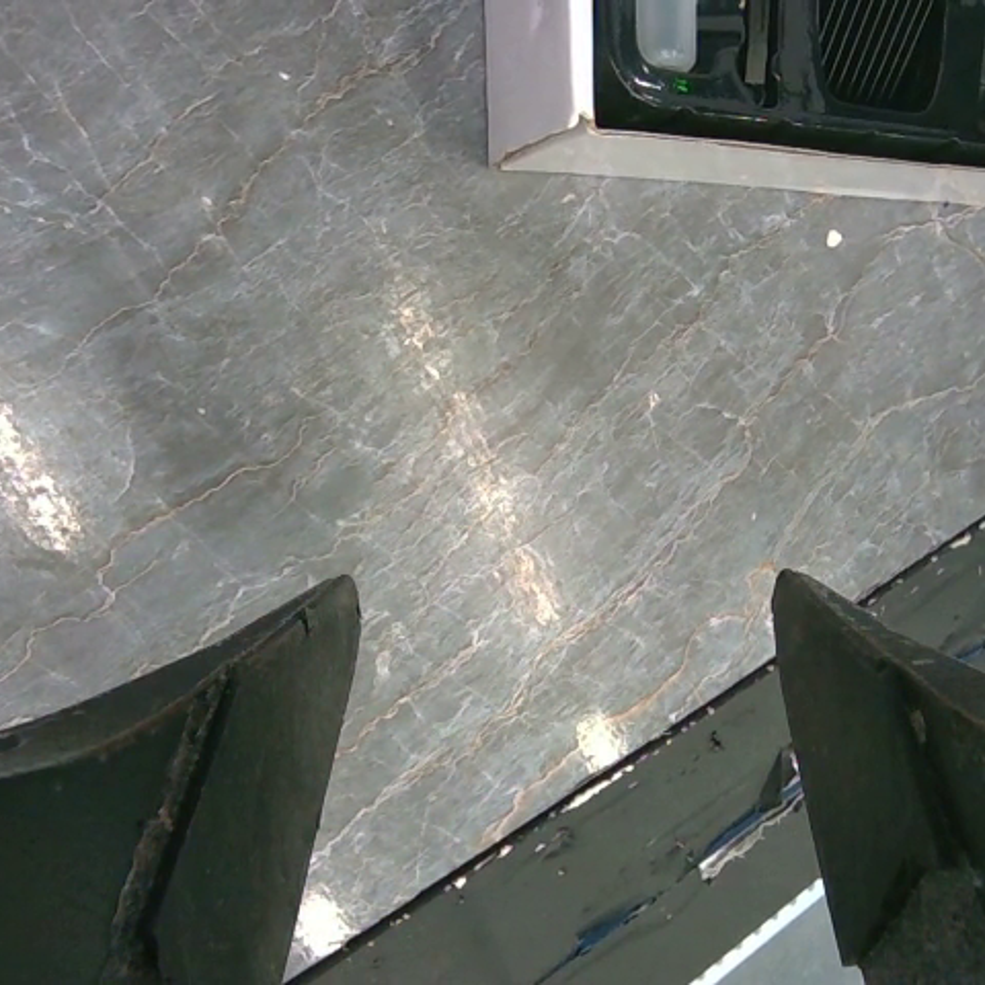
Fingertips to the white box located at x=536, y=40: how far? Looks like 142 mm.
